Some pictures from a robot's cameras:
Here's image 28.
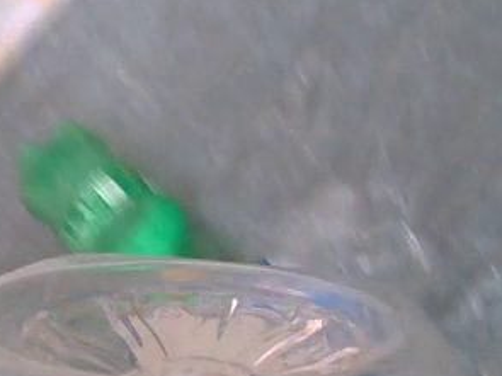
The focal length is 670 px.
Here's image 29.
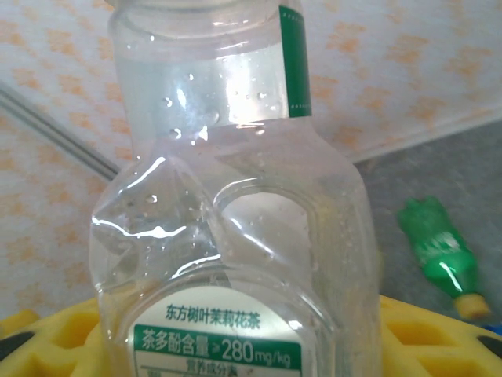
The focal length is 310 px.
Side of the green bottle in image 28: left.
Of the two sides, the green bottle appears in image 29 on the right.
